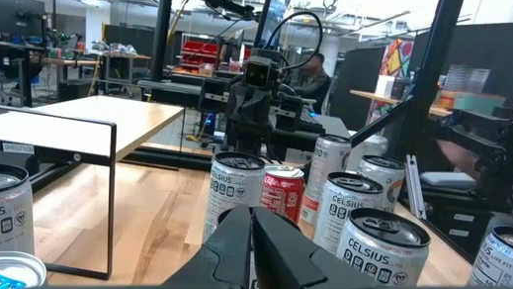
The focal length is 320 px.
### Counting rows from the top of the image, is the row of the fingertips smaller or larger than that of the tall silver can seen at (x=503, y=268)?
Smaller

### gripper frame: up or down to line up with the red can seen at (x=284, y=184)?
Down

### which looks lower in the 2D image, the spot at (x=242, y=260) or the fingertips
The spot at (x=242, y=260)

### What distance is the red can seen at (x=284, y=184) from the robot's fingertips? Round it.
About 0.31 m

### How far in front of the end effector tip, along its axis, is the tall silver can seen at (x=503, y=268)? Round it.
About 0.09 m

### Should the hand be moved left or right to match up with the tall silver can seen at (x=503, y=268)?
Right

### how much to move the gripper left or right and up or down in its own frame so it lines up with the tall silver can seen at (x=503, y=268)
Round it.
Right by 0.19 m, down by 0.09 m

